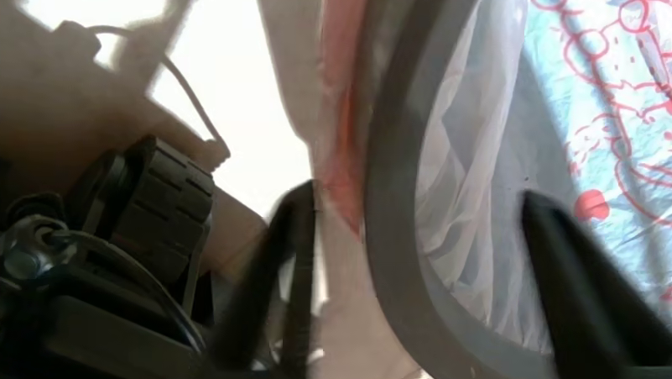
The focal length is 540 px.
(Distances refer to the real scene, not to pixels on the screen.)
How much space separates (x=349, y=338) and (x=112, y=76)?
0.386 meters

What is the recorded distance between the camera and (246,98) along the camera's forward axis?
0.434 metres

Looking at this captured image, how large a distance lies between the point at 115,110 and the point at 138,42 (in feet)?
0.198

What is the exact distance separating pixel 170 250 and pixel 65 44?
16.5 centimetres

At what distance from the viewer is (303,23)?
15.65 inches

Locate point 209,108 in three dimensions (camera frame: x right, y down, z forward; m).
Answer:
(-0.098, -0.062, 0.439)

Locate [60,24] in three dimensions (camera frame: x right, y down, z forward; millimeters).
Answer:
(-186, -111, 392)

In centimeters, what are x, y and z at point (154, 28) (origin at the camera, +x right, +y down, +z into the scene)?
(-12.5, -11.1, 39.6)

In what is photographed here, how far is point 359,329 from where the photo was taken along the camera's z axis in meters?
0.630

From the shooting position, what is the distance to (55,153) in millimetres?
451

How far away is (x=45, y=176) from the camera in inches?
18.29

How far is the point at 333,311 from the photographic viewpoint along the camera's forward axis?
0.605 m

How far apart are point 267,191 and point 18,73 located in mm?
203

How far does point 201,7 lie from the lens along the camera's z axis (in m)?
0.388

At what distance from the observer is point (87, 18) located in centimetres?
39.0

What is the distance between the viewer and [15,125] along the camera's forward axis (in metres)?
0.434
